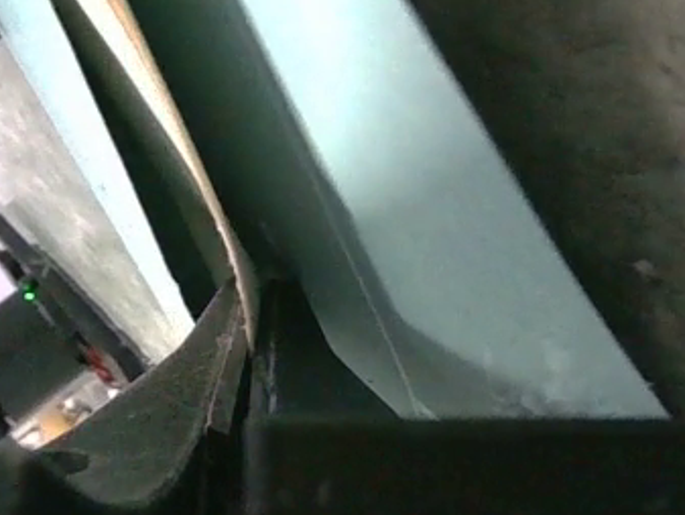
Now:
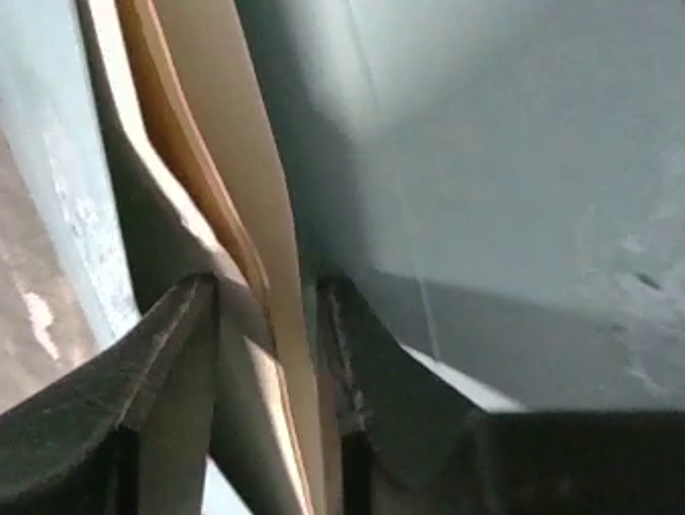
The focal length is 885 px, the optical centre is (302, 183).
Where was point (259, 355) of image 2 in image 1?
hidden
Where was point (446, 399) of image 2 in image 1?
on the gripper
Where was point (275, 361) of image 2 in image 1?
hidden
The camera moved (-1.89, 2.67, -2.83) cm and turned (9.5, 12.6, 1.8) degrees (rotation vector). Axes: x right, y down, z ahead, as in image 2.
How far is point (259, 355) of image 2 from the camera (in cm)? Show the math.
Match in image 1: hidden, so can't triangulate
Depth by eye ≈ 14.3 cm
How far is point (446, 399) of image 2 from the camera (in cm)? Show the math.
Match in image 1: it moves with the camera, so can't triangulate
Depth by eye ≈ 9.1 cm
